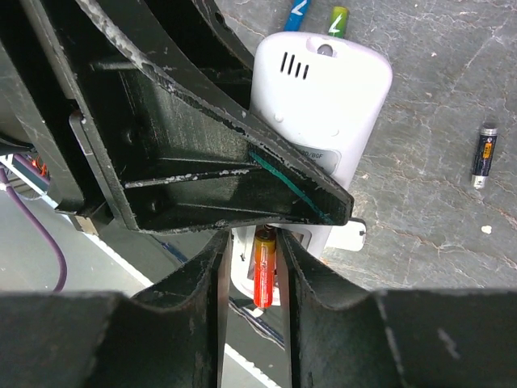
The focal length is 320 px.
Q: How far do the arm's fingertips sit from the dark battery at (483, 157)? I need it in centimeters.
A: Distance is 17.8 centimeters.
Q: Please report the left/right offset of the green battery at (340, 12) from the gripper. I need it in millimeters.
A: Just about 62 millimeters right.
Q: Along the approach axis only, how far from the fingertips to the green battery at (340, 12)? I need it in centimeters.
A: Around 15.2 centimeters to go.
